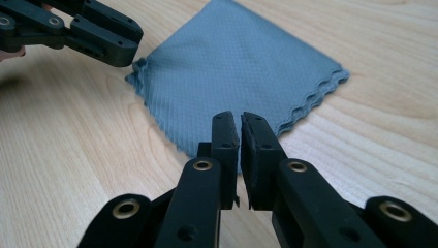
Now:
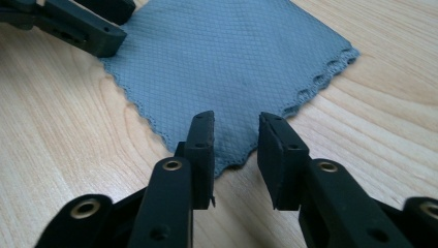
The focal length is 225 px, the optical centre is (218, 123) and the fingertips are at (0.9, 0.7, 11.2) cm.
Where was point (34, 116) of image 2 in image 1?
[79, 136]
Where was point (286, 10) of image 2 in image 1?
[282, 39]
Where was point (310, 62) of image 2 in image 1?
[304, 83]
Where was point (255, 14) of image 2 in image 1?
[256, 44]
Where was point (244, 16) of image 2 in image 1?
[246, 46]
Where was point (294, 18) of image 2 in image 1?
[290, 45]
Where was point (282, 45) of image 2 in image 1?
[279, 70]
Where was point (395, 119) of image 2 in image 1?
[382, 131]
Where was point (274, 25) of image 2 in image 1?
[272, 52]
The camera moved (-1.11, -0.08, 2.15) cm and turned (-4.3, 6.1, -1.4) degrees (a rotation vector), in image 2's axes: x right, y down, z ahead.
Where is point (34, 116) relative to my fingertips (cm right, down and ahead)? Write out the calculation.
Same point in image 1: (79, 136)
Lens distortion: small
Corrected for the turn = (79, 136) rotated by (4.3, -6.1, 1.4) degrees = (44, 115)
Shift in x = 44 − 34 = 10 px
Pixels from centre = 44 − 218 = -174 px
Depth = (focal length × move right − pixels from centre × move ahead) ÷ shift = (225 × (-1.11) − (-174) × 2.15) ÷ 10 = (-249.75 − (-374.1)) ÷ 10 = 124.35 ÷ 10 = 12.4 cm
Right of the camera = (x − centre x) × depth ÷ focal length = (34 − 218) × 12.4 ÷ 225 = -10.1 cm
Down from the camera = (y − centre y) × depth ÷ focal length = (116 − 123) × 12.4 ÷ 225 = -0.4 cm
Offset = (right, down, depth) − fingertips = (-10.1, -0.4, 12.4) − (0.9, 0.7, 11.2) = (-11.0, -1.1, 1.2) cm
Would the fingertips close on that exact spot? no
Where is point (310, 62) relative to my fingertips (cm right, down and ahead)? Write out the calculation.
Same point in image 1: (304, 83)
Lens distortion: small
Corrected for the turn = (304, 83) rotated by (4.3, -6.1, 1.4) degrees = (280, 69)
Shift in x = 280 − 310 = -30 px
Pixels from centre = 280 − 218 = 62 px
Depth = (focal length × move right − pixels from centre × move ahead) ÷ shift = (225 × (-1.11) − 62 × 2.15) ÷ (-30) = (-249.75 − 133.3) ÷ (-30) = -383.05 ÷ (-30) = 12.8 cm
Right of the camera = (x − centre x) × depth ÷ focal length = (310 − 218) × 12.8 ÷ 225 = 5.2 cm
Down from the camera = (y − centre y) × depth ÷ focal length = (62 − 123) × 12.8 ÷ 225 = -3.5 cm
Offset = (right, down, depth) − fingertips = (5.2, -3.5, 12.8) − (0.9, 0.7, 11.2) = (4.3, -4.2, 1.6) cm
Would the fingertips close on that exact spot? no
